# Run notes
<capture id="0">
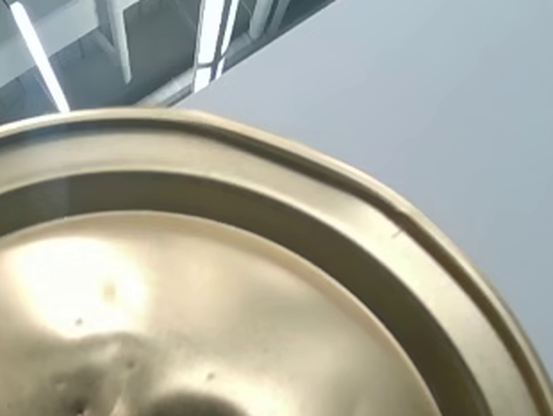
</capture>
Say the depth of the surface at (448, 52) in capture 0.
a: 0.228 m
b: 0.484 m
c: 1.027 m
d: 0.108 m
b
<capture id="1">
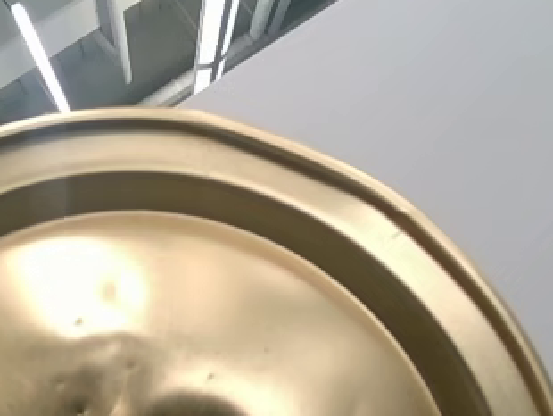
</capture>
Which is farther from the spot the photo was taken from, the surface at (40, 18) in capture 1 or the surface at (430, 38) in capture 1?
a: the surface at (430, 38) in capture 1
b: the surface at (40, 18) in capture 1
b
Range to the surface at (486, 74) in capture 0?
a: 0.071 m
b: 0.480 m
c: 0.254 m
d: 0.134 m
b
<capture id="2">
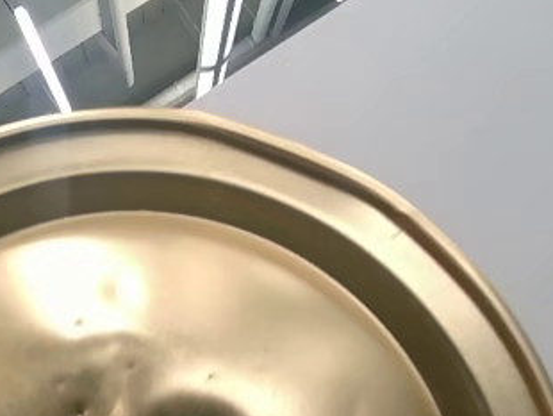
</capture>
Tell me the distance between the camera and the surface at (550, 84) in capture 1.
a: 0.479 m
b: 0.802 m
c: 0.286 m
a
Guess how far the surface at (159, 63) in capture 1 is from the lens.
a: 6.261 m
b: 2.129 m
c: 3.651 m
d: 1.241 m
c
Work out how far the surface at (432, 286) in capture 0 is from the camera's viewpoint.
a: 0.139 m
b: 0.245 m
a
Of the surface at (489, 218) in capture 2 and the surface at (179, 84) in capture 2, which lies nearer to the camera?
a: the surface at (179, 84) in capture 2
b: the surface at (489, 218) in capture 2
b
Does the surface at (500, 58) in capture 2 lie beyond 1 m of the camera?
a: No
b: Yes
a
